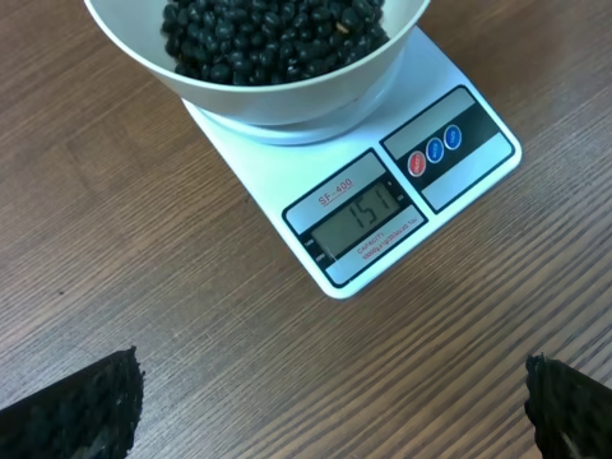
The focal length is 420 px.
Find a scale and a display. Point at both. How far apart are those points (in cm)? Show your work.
Scale: pixel (361, 177), depth ≈ 24.4 cm
Display: pixel (370, 209), depth ≈ 24.2 cm
Gap across the image ≈ 2.0 cm
Depth gap = 24.4 − 24.2 = 0.2 cm
Straight-line distance = √(gap across the image² + depth gap²) = √(2.0² + 0.2²) = 2.0 cm
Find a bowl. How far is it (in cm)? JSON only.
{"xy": [284, 103], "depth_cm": 18.1}
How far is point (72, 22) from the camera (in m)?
0.29
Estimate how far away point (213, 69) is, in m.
0.22
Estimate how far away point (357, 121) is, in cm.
24.5
